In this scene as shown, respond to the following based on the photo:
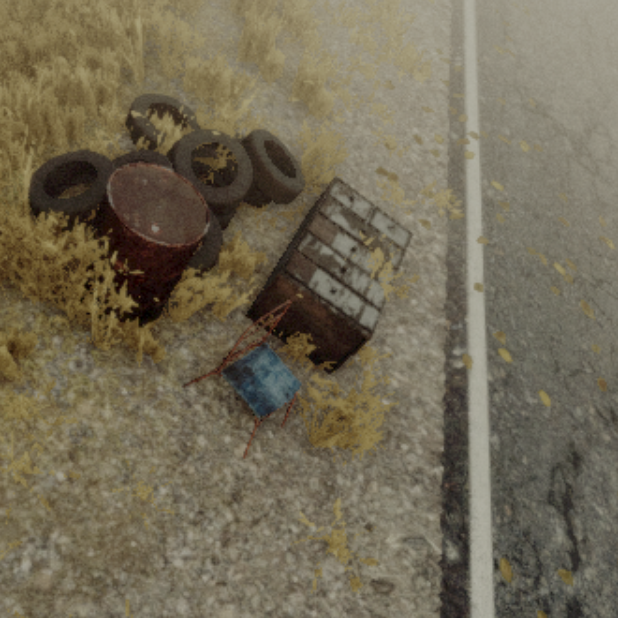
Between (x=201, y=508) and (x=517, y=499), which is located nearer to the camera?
(x=201, y=508)

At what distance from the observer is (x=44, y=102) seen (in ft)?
14.1

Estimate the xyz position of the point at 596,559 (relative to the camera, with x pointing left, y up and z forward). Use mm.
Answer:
(-2087, -1860, 4467)

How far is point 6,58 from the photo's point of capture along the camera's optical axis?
4377 mm

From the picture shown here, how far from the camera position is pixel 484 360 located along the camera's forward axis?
17.2 ft

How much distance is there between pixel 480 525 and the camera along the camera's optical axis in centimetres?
415

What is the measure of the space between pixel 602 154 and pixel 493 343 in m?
4.70

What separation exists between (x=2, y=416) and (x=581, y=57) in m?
10.6

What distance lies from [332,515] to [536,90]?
734 cm

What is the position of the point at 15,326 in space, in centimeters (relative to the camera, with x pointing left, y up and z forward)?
(174, -11, 339)

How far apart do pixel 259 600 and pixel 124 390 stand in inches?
57.7

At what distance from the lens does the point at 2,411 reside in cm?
304

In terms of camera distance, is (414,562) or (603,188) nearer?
(414,562)

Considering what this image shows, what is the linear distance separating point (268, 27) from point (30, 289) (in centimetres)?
378

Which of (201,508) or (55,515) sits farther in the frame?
(201,508)

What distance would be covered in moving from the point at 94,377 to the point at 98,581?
1203mm

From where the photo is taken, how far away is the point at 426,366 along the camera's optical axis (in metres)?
5.02

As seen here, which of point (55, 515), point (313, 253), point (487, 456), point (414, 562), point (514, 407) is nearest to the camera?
point (55, 515)

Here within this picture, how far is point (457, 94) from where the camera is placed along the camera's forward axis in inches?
318

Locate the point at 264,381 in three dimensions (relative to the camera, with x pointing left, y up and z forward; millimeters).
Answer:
(273, -448, 3564)

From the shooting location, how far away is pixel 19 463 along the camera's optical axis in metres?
2.85

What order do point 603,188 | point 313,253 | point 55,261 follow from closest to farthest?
point 55,261 < point 313,253 < point 603,188

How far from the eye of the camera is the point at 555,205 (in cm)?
745
